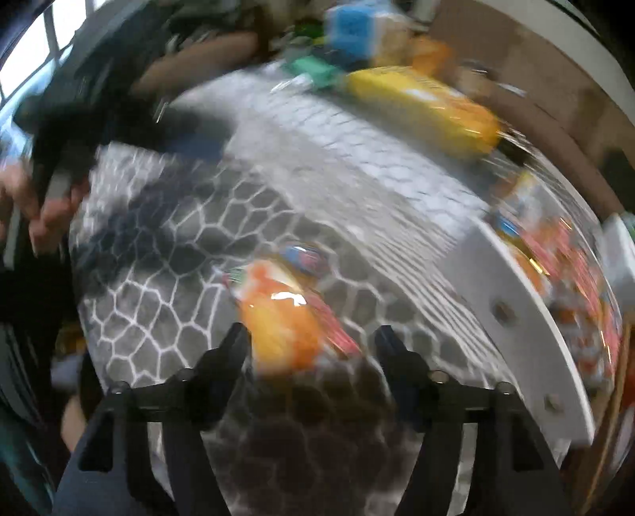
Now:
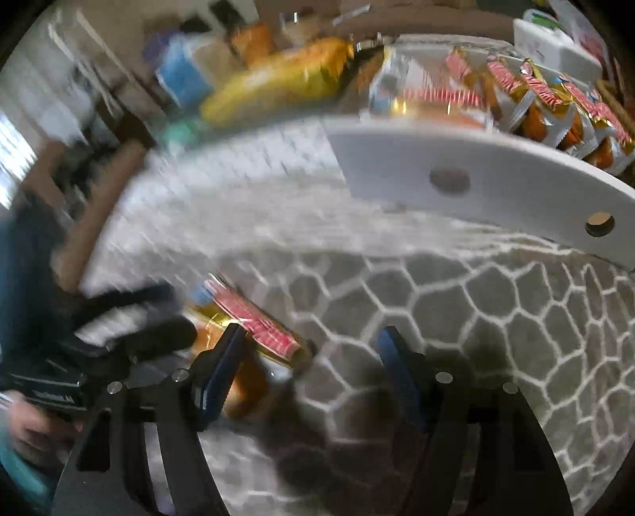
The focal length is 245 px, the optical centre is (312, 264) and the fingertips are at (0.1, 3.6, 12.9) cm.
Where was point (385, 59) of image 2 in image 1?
[523, 182]
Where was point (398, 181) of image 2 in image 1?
[476, 283]
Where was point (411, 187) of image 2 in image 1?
[477, 294]
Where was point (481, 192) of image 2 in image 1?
[514, 335]
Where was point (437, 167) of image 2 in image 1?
[503, 299]
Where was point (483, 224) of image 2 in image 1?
[495, 348]
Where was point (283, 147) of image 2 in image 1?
[402, 168]
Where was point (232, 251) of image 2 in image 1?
[319, 227]
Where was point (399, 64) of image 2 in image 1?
[531, 198]
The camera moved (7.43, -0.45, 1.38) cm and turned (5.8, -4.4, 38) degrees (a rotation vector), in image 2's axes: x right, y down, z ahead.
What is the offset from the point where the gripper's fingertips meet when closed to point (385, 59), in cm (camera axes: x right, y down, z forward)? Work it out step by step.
Match in image 1: (523, 182)
Lens distortion: too large to triangulate
Depth ~ 15.7 cm
Right of the camera ~ 6.7 cm
Down from the camera ~ -18.7 cm
Offset = (right, down, depth) - fingertips = (6.7, -18.7, 15.7) - (0.1, 3.6, 12.9) = (6.6, -22.3, 2.8) cm
Would closing now pinch that exact spot? no
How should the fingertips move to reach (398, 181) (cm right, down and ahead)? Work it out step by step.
Match in image 1: (476, 283)
Lens distortion: too large to triangulate
Depth ~ 13.6 cm
Right of the camera ~ 5.2 cm
Down from the camera ~ -5.0 cm
Offset = (right, down, depth) - fingertips = (5.2, -5.0, 13.6) - (0.1, 3.6, 12.9) = (5.1, -8.6, 0.7) cm
Would closing now pinch that exact spot? no
